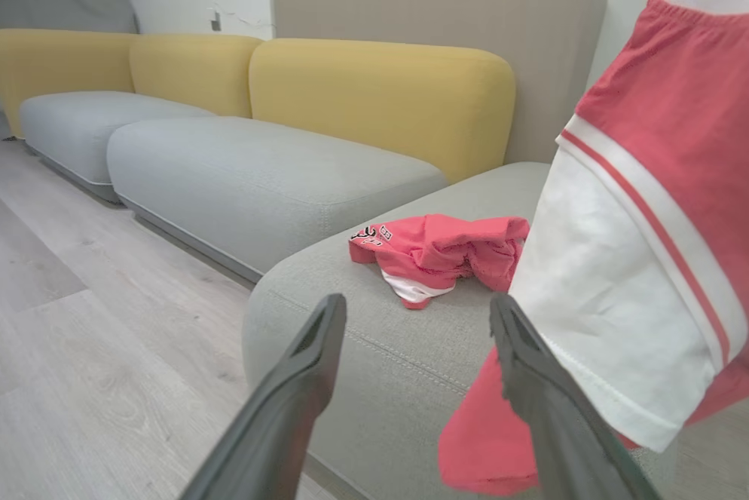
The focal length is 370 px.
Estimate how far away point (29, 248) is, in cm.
113.3
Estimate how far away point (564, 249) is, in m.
0.198
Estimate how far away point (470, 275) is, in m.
0.471
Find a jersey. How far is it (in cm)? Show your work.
Location: (436, 253)
Endpoints: (434, 214), (449, 291)
Size in pixels = sqrt((449 - 434)**2 + (291 - 214)**2) = 78 px
Physical size ~ 9.6 cm
Distance = focal length * physical size / size in pixels = 370 * 9.6 / 78 = 45.5 cm
